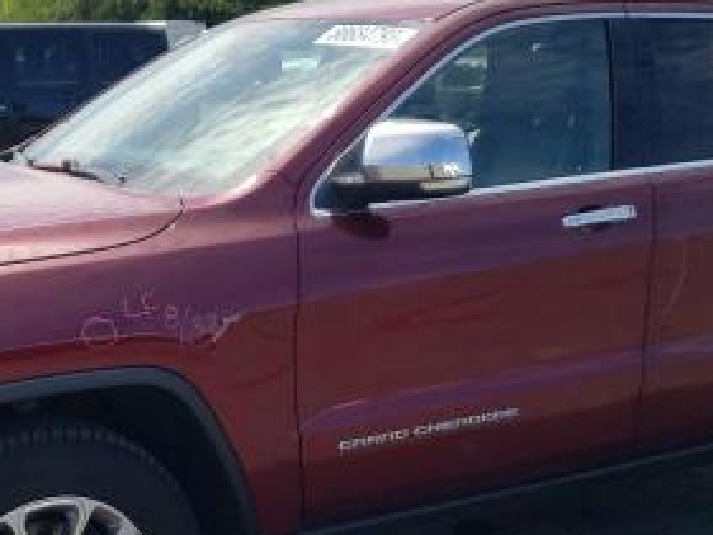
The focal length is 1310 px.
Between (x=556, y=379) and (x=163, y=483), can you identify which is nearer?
(x=163, y=483)

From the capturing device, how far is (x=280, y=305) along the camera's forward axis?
3.23m

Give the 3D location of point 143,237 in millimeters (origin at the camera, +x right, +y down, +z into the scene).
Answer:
(-514, -74, 3132)

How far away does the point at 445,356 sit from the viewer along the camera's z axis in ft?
11.6

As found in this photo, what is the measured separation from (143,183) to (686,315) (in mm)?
1691

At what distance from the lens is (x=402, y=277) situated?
3.44 metres

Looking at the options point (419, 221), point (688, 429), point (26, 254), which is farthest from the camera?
point (688, 429)

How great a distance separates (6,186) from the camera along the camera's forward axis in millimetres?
3608

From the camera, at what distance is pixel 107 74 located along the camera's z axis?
1245 cm

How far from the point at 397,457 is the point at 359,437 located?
145 millimetres

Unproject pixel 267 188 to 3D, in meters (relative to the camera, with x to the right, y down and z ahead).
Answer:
(-0.23, -0.20, 3.32)

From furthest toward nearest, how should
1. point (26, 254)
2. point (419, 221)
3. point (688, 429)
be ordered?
1. point (688, 429)
2. point (419, 221)
3. point (26, 254)

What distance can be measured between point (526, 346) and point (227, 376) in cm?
95

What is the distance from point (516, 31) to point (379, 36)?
1.34 ft

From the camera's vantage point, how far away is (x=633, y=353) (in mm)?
3929

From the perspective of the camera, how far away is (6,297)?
2.87 m

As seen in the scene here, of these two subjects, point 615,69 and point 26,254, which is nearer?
point 26,254

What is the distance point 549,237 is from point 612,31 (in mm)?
751

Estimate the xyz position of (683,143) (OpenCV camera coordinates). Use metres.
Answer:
(1.00, -0.38, 4.12)

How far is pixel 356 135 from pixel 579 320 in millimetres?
873

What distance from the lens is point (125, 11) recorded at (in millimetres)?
40046

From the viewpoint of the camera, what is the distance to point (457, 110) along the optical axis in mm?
3763

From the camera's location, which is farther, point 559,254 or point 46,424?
point 559,254
